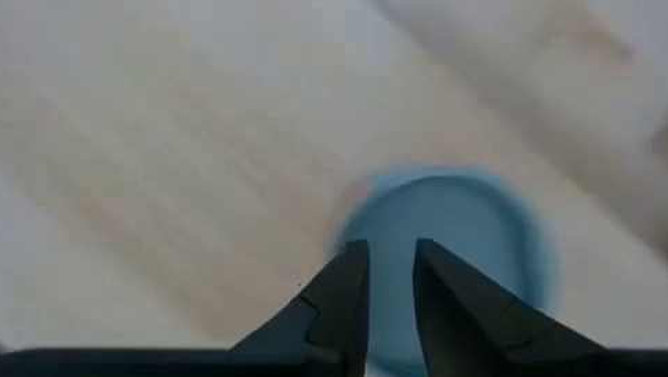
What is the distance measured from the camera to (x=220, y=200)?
0.183 m

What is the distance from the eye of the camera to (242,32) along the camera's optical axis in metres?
0.176

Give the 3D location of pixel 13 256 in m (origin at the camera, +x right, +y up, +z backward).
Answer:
(-0.130, -0.027, -0.184)

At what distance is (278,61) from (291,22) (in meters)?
0.016

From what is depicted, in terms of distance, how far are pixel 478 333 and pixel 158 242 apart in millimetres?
152

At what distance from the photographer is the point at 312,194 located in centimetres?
18.3

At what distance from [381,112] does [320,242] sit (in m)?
0.058

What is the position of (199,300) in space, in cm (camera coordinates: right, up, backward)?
(-5.5, -4.6, -18.7)

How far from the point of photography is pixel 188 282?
186 millimetres

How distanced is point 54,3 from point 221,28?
2.53 inches

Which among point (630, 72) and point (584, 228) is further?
point (630, 72)

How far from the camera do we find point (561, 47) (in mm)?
222

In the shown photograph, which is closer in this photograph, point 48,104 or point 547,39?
point 48,104

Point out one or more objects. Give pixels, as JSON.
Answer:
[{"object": "blue-topped can", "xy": [480, 236]}]

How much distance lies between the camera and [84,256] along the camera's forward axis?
0.185m

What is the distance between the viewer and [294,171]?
182 mm

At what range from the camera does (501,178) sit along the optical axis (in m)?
0.182
